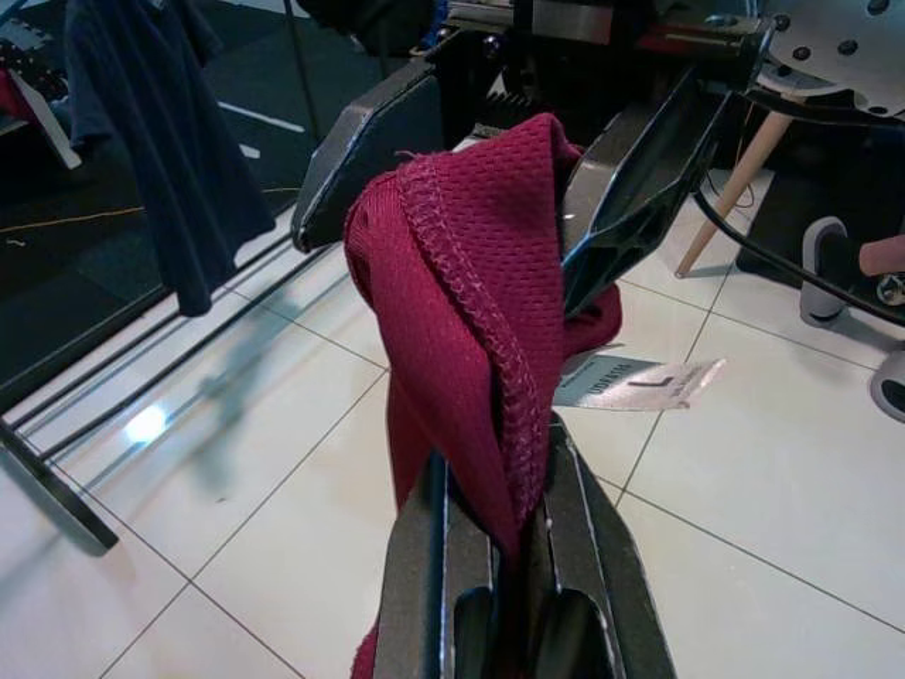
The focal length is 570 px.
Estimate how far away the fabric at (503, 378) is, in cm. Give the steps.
True size ≈ 5.2 cm
Endpoints: (458, 153), (530, 513)
Apparent size = sqrt((530 - 458)^2 + (513 - 153)^2) = 367 px
Distance from the camera = focal length * true size / apparent size = 570 * 5.2 / 367 = 8.1 cm
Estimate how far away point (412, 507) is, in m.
0.072
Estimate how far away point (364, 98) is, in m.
0.137
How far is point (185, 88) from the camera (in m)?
0.921
